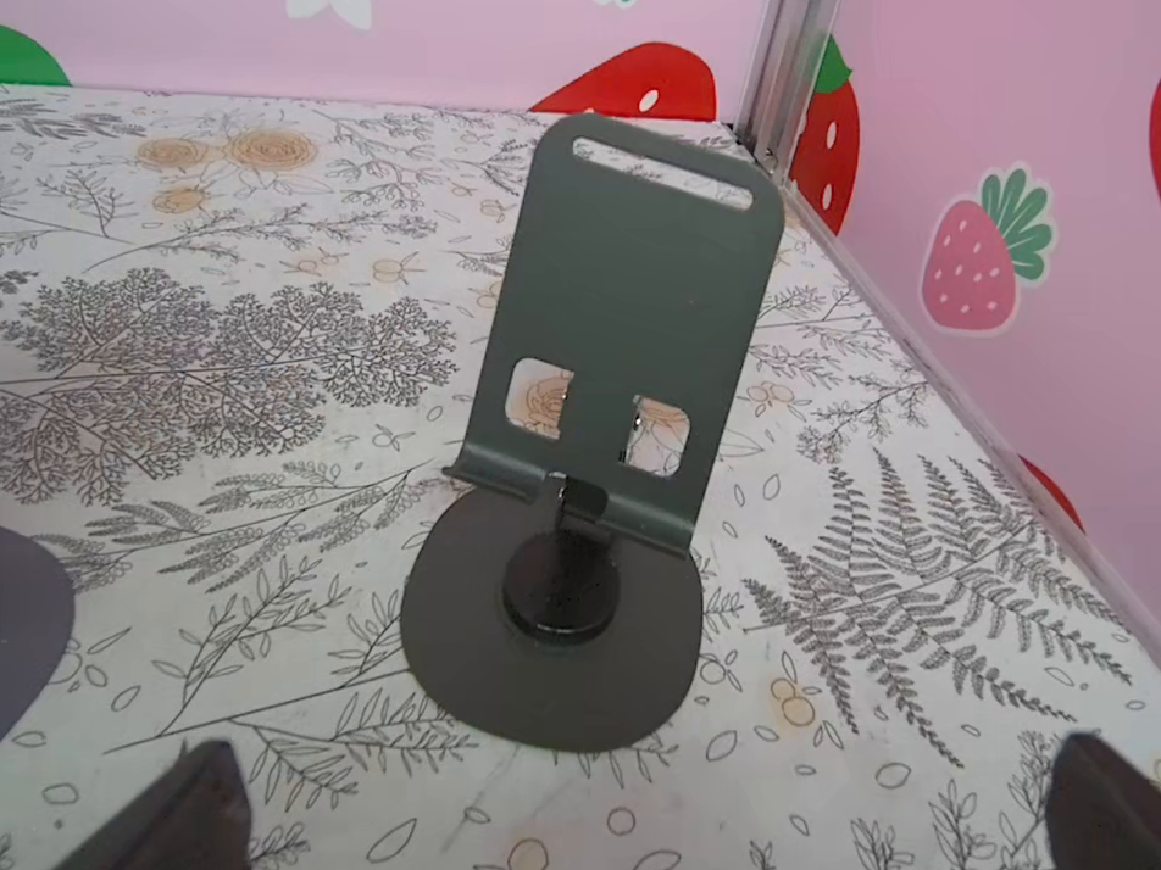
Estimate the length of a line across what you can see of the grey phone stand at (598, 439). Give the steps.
True size ≈ 5.7 cm
Endpoints: (474, 403), (710, 472)
Size in the image = √((710 - 474)² + (472 - 403)²) = 246 px
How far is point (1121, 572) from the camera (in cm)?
33.8
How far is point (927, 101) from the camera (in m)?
0.439
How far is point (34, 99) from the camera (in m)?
0.381
